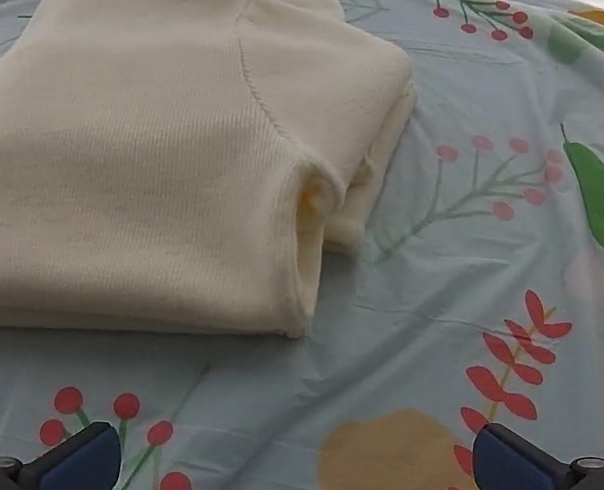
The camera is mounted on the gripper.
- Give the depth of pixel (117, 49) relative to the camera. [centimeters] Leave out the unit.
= 28.8
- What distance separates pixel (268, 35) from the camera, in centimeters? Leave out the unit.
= 29.8
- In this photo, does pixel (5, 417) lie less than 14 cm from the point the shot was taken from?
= No
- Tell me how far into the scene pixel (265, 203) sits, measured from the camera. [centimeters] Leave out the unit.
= 21.6
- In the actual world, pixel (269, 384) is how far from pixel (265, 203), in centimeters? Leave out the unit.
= 7.1
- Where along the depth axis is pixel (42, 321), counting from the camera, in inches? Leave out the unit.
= 8.9
